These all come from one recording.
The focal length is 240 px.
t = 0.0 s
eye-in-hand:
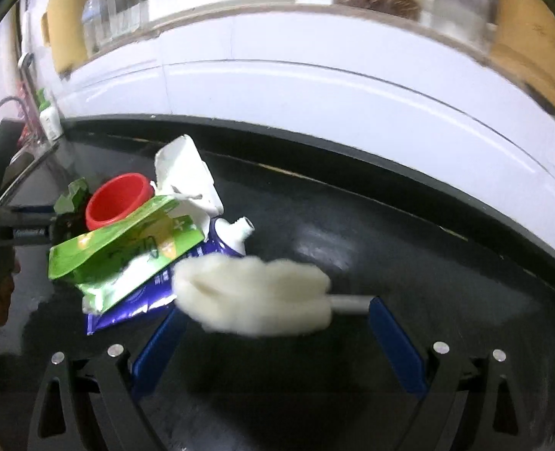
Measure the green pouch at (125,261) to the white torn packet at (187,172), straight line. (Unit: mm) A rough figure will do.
Close to 72 mm.

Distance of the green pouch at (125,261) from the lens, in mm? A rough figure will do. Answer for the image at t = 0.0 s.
Depth: 131 mm.

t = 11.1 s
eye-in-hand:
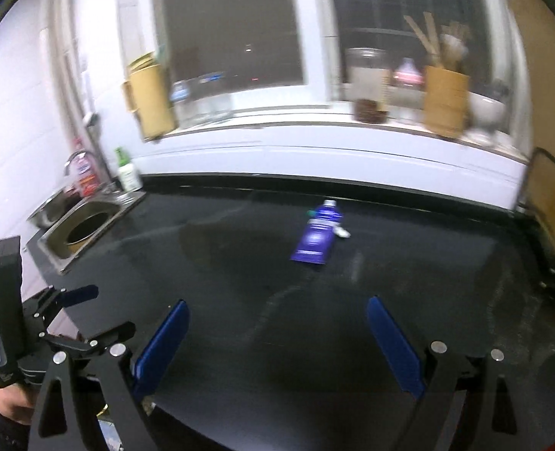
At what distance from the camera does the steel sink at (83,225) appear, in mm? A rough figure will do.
727 mm or so.

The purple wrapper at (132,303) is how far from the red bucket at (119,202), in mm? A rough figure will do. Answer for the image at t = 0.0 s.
Around 101 mm.

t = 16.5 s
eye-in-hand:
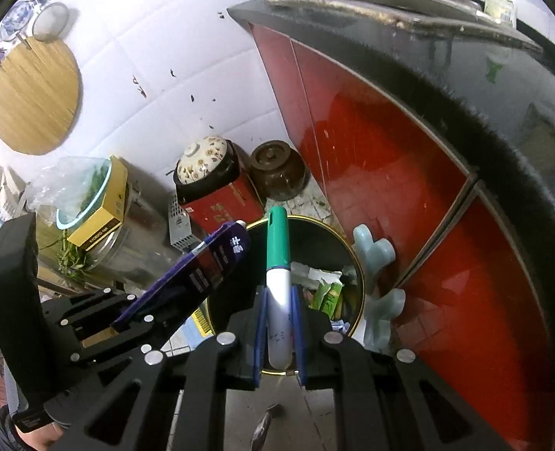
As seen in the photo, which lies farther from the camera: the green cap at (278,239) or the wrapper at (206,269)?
The wrapper is the farther one.

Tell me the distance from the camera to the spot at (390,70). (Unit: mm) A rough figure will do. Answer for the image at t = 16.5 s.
Roughly 109 mm.

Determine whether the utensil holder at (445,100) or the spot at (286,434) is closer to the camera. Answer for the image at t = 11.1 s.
That's the spot at (286,434).

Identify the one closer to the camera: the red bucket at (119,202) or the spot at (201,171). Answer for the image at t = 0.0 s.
The nearer one is the spot at (201,171).

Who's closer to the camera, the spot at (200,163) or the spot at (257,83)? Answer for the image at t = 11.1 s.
Looks like the spot at (257,83).

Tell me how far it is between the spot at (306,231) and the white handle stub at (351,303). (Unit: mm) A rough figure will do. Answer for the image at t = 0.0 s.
I'd say 73 mm.

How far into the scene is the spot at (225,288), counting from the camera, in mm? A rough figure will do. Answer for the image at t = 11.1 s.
Around 359 mm.

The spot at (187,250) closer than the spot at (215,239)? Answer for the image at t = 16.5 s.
no

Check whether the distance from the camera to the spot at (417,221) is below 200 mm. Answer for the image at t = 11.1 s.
no

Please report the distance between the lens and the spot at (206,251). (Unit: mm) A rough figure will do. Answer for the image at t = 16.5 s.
Looks like 181 mm.

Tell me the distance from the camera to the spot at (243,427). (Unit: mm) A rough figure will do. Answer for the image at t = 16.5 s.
About 605 mm from the camera.

